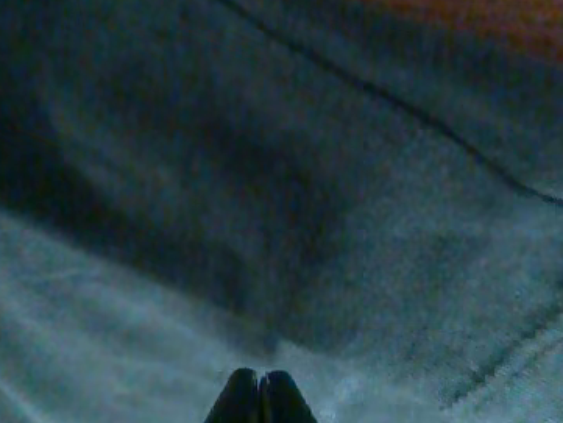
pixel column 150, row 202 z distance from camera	9 cm
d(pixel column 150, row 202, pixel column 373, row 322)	5 cm
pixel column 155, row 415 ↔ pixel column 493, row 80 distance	11 cm
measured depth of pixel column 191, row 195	9 cm
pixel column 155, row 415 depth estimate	13 cm
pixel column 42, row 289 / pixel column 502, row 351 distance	10 cm
